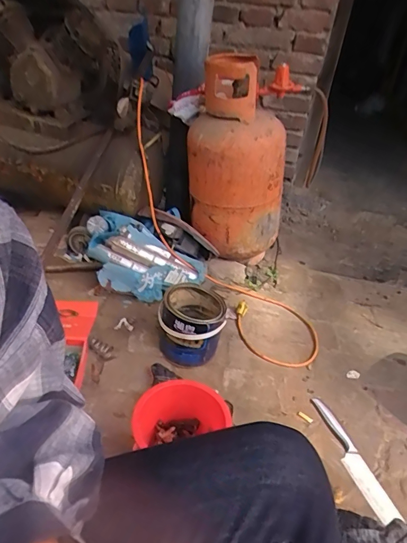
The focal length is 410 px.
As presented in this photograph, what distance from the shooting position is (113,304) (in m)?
1.19

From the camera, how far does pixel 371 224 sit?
164.9 centimetres

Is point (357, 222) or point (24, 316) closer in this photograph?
point (24, 316)

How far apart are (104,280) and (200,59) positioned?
769 millimetres

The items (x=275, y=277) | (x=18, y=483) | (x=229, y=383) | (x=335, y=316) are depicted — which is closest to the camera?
(x=18, y=483)

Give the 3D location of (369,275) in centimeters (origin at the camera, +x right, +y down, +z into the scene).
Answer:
(57.8, 1.4, 141.8)

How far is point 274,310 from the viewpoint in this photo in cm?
125.1

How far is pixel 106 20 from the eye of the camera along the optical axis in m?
1.46

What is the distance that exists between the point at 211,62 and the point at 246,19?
30.6 cm

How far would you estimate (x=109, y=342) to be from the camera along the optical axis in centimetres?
106.7

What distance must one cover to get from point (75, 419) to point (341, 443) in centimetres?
51.0

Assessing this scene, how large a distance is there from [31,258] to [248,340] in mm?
902

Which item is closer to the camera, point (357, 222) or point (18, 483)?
point (18, 483)

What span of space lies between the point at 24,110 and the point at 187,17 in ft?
1.97

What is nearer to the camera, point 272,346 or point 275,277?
point 272,346

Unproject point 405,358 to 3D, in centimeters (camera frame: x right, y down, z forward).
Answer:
(56.0, 24.1, 112.4)

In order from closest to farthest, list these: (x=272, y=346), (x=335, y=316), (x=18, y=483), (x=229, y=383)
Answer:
1. (x=18, y=483)
2. (x=229, y=383)
3. (x=272, y=346)
4. (x=335, y=316)

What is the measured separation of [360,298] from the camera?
1.32 metres

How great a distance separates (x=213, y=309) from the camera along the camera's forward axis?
42.92 inches

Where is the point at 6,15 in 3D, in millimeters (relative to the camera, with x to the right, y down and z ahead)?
(-556, -722, 1147)

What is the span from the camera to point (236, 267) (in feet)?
4.58

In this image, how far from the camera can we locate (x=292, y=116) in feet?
4.84

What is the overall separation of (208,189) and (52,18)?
0.64 meters
